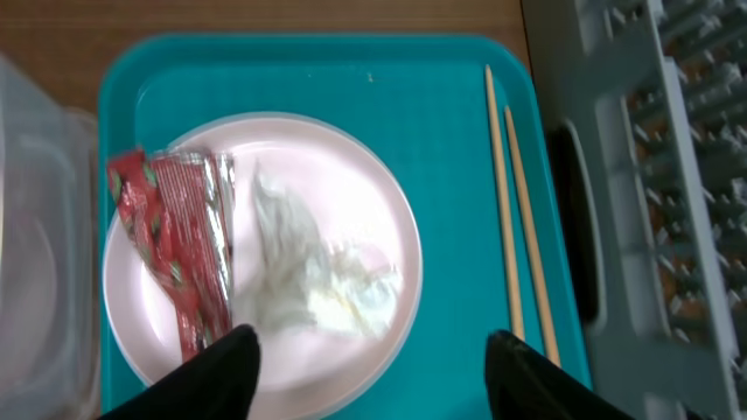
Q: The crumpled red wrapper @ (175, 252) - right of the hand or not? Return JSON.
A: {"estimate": false}
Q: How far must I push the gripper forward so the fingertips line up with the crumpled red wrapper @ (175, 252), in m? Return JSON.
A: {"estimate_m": 0.102}
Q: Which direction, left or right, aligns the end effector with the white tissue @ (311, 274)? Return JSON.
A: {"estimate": "left"}
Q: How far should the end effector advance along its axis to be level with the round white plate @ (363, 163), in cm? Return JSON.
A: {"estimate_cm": 16.8}
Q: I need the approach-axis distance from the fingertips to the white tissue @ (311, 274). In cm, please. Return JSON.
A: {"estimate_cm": 13.4}
